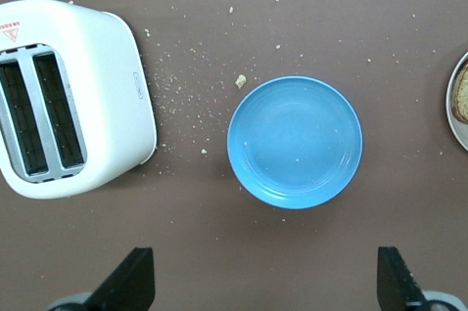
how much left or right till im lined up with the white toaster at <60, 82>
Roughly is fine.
Left by 10 inches
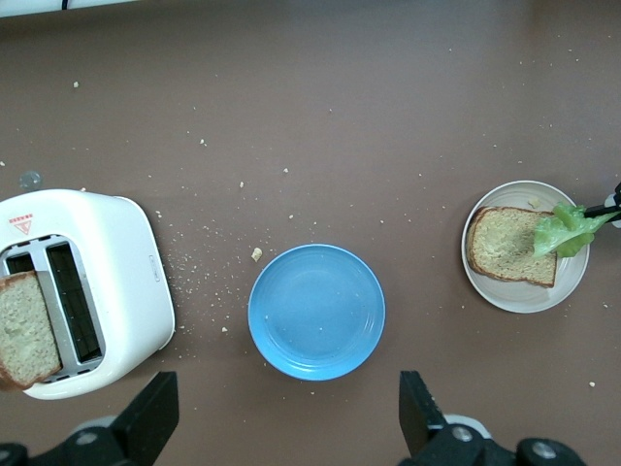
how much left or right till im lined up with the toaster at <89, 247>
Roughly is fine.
Left by 9 inches
